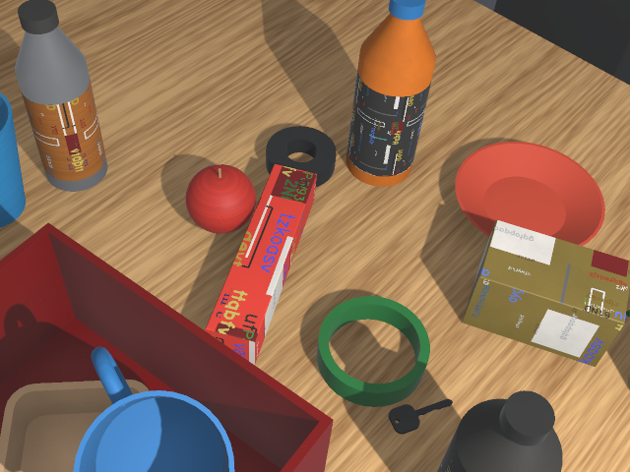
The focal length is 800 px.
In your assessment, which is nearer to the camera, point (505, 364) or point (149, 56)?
point (505, 364)

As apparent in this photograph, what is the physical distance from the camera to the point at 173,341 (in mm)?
574

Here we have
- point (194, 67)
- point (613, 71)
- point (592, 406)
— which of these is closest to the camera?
point (592, 406)

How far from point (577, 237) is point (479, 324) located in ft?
0.459

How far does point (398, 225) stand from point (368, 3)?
356mm

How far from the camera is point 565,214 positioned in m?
0.785

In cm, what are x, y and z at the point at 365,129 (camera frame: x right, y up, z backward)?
(4.8, 10.0, -74.9)

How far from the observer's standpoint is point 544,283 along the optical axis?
25.51 inches

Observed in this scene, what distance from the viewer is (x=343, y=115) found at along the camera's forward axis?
86.1 cm

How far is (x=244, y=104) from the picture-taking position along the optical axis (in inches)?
33.93

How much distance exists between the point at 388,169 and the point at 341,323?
0.576 ft

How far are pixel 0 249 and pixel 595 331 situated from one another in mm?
522

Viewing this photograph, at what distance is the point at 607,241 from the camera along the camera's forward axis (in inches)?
30.41

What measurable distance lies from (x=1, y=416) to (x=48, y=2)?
333mm

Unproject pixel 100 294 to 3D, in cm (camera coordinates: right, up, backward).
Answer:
(-16.2, -4.4, -60.4)

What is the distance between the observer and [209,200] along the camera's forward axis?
2.317 ft

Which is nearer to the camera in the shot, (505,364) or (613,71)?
(505,364)

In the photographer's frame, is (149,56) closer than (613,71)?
Yes

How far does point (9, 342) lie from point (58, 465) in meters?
0.102

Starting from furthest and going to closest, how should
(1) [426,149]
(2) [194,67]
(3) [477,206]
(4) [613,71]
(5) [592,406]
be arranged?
(4) [613,71]
(2) [194,67]
(1) [426,149]
(3) [477,206]
(5) [592,406]

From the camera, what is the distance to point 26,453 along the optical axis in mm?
600

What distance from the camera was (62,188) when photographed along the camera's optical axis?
769mm

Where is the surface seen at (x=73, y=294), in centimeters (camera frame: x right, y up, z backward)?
(-19.5, -4.7, -64.4)
